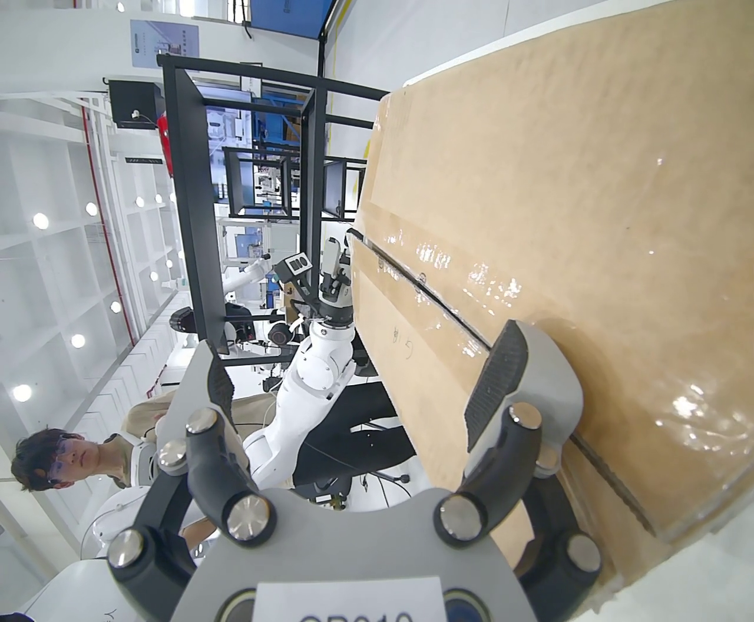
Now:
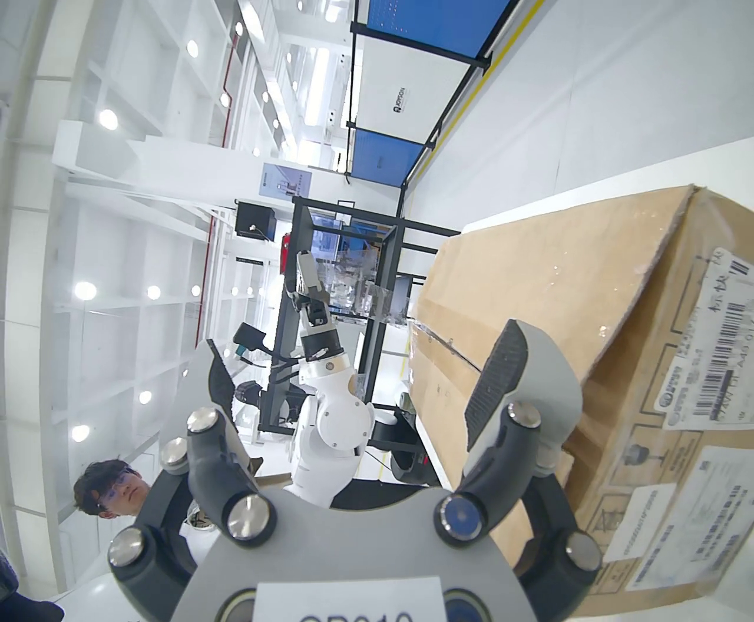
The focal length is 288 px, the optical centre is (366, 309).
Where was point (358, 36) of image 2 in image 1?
out of view
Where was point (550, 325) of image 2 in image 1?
[637, 286]
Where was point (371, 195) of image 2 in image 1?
[282, 52]
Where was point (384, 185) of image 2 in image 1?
[297, 37]
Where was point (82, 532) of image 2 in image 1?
hidden
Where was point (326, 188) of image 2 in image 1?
[221, 47]
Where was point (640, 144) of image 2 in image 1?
out of view
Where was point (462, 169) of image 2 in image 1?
[394, 10]
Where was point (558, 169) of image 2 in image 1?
[510, 7]
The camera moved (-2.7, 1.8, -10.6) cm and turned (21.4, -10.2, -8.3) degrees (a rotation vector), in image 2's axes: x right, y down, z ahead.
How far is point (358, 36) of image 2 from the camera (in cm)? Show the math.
Same point in image 1: out of view, so can't triangulate
Estimated depth ≈ 222.5 cm
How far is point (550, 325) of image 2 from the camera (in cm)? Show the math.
Same point in image 1: (637, 286)
Lens distortion: too large to triangulate
Estimated depth ≈ 15.4 cm
